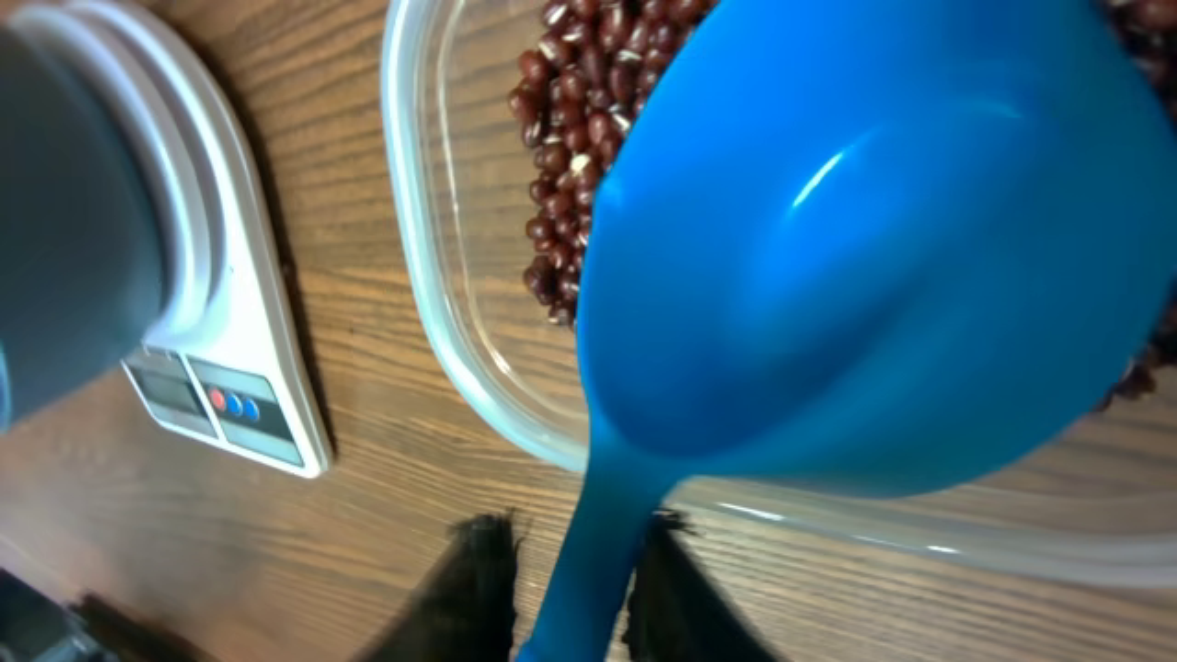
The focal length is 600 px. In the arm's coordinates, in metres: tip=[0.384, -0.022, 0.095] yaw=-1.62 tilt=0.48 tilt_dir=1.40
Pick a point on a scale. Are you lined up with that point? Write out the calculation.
Scale: pixel (214, 368)
Spot straight below the gripper: (741, 332)
Error right in the picture ≈ -0.251 m
Error up in the picture ≈ -0.059 m
Picture right, in the arm's axes = (cos(yaw), sin(yaw)) = (cos(-1.62), sin(-1.62)) = (-0.049, -0.999)
Picture up, in the arm's axes = (-sin(yaw), cos(yaw)) = (0.999, -0.049)
Move = error right × picture right + error up × picture up = -0.251 × (-0.049, -0.999) + (-0.059) × (0.999, -0.049) = (-0.047, 0.254) m
New position = tip + move = (0.384, -0.022) + (-0.047, 0.254) = (0.337, 0.232) m
Length of the move = √((-0.047)² + 0.254²) = 0.258 m
Lined up (within 0.02 m)? 0.258 ≥ 0.02, so no
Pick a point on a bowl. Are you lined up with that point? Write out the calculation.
Bowl: pixel (1069, 517)
Spot straight below the gripper: (741, 332)
Error right in the picture ≈ 0.090 m
Error up in the picture ≈ -0.036 m
Picture right, in the arm's axes = (cos(yaw), sin(yaw)) = (cos(-1.62), sin(-1.62)) = (-0.049, -0.999)
Picture up, in the arm's axes = (-sin(yaw), cos(yaw)) = (0.999, -0.049)
Move = error right × picture right + error up × picture up = 0.090 × (-0.049, -0.999) + (-0.036) × (0.999, -0.049) = (-0.040, -0.088) m
New position = tip + move = (0.384, -0.022) + (-0.040, -0.088) = (0.344, -0.110) m
Length of the move = √((-0.040)² + (-0.088)²) = 0.097 m
Lined up (within 0.02 m)? 0.097 ≥ 0.02, so no
